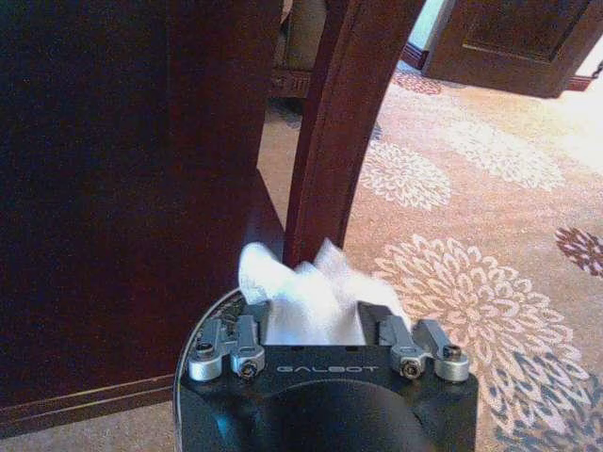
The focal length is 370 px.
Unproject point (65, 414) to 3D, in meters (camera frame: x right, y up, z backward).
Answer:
(-0.285, -0.228, -0.446)

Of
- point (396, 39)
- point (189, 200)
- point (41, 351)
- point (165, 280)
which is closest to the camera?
point (396, 39)

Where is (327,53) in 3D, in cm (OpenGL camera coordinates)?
(2.5, 15.2, -31.6)

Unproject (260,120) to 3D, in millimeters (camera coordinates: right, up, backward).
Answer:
(-73, 212, -715)

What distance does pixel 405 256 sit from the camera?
81.7cm

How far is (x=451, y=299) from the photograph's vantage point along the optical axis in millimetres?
753

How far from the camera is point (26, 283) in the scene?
1.671ft

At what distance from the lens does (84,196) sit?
64.4cm

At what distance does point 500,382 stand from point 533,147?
3.832ft

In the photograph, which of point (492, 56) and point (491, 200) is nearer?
point (491, 200)

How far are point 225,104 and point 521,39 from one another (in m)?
1.751

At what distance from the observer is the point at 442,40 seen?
1.702 m

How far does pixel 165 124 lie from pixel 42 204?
245mm

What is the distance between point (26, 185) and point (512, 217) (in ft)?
3.751

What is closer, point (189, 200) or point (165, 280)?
point (165, 280)

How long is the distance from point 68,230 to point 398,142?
985 mm

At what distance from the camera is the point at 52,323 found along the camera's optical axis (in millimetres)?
479

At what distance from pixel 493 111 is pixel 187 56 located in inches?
60.06

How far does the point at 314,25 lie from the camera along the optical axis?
98.5 centimetres

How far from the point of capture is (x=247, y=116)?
0.696 metres

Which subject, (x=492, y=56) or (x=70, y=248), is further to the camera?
(x=492, y=56)

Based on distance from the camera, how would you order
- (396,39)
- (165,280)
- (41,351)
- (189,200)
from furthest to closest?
(189,200) > (165,280) > (41,351) > (396,39)

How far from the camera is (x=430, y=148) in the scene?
1.239m
